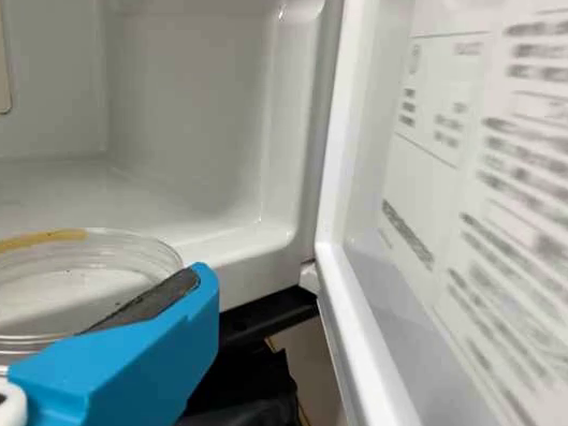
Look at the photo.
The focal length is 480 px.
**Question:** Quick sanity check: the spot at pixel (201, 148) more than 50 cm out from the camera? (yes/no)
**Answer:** No.

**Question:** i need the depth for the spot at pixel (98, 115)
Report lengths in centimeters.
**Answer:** 41.4 cm.

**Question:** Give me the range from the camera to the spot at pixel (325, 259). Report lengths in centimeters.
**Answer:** 25.6 cm.

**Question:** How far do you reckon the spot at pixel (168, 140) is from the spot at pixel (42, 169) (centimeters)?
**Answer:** 11.6 cm.

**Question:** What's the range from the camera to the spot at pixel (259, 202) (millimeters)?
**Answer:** 283 mm.

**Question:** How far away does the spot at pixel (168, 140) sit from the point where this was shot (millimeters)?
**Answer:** 350 mm.

